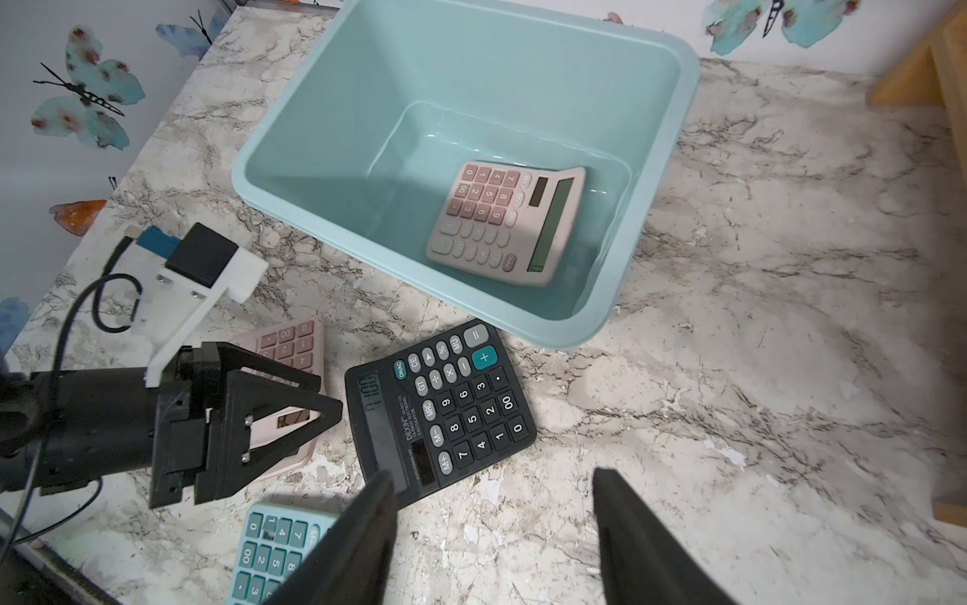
If this shot were displayed unmirrored, unlike a selfie preview, is the pale calculator located at <501, 230> on the right or left of the teal calculator located at <283, 532>?
(a) left
(b) right
(b)
In a top-to-bottom list of what's in the photo, would the black calculator located at <441, 417> be placed ahead of the teal calculator located at <283, 532>?
(a) yes
(b) no
(a)
If the pale calculator located at <501, 230> is dragged toward the teal calculator located at <283, 532>, which side of the pale calculator located at <501, 230> trails, right or left?
(a) left
(b) right
(b)
